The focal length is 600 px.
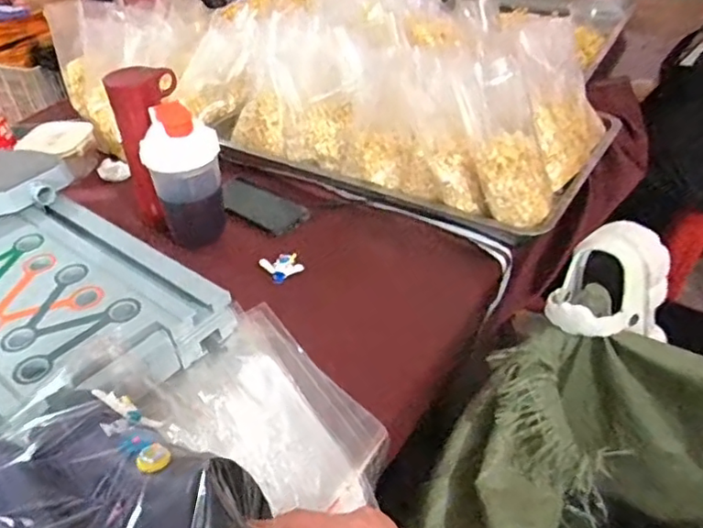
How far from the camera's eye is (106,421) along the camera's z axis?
0.457 meters

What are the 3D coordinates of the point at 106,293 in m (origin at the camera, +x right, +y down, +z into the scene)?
(-0.282, 0.034, 0.664)

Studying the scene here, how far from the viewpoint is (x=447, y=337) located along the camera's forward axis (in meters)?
0.731

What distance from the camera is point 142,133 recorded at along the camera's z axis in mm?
777

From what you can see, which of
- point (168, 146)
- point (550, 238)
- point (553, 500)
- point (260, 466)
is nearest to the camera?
point (260, 466)

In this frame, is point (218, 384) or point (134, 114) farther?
point (134, 114)

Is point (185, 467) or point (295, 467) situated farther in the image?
point (295, 467)

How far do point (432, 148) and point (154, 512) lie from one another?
1.902ft

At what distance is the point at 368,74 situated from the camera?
0.898 metres

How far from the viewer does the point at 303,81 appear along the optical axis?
97.6 cm

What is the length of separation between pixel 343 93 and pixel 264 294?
346 millimetres

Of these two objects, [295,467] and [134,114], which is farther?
[134,114]

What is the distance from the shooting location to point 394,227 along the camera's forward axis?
0.871 m

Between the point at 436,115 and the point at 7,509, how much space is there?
64.7 cm

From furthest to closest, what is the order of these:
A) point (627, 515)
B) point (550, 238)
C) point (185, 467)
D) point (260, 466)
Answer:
point (550, 238) → point (627, 515) → point (260, 466) → point (185, 467)

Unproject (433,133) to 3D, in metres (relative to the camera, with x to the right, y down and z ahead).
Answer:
(0.104, -0.169, 0.803)

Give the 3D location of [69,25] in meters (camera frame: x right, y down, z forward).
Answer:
(-0.525, -0.440, 1.098)

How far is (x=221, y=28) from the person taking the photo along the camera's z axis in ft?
3.610

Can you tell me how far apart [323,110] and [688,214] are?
2.997 ft

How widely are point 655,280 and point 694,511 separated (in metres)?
0.308

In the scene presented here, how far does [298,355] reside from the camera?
26.19 inches

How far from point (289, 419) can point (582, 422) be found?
0.436m

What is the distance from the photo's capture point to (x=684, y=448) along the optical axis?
75.4 cm
